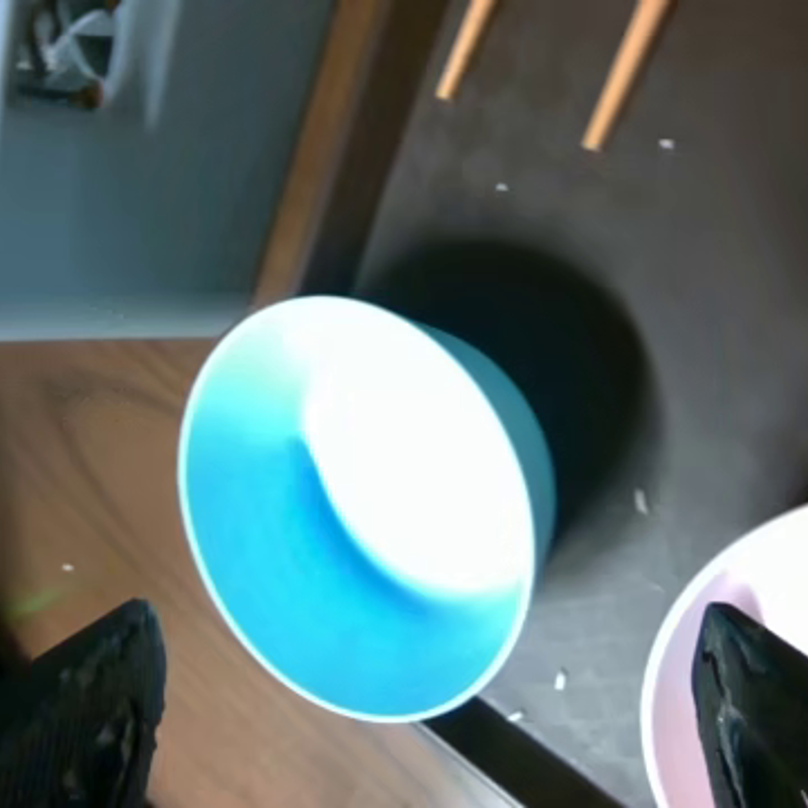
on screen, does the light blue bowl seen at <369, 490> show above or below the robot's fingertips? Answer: Above
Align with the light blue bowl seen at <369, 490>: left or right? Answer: Left
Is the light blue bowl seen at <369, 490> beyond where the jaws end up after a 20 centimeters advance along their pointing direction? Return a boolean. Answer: False
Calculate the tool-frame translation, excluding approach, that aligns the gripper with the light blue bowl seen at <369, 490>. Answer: 1.8 centimeters to the left, then 6.1 centimeters down
